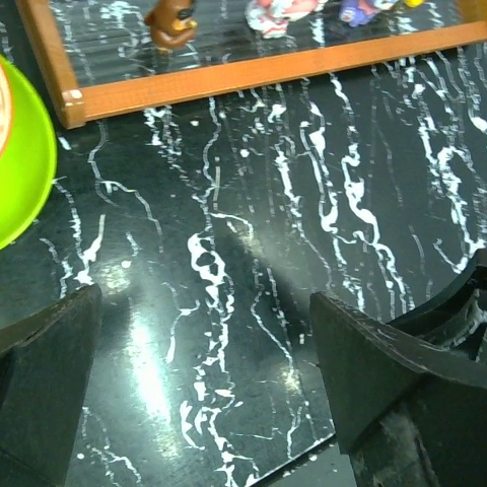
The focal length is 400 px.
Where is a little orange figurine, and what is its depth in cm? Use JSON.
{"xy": [174, 27], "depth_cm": 25.8}
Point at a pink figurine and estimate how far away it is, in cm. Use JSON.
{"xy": [268, 15], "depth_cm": 30.7}
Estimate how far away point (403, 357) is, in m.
0.084
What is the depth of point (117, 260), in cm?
28.5
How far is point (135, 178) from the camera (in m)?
0.295
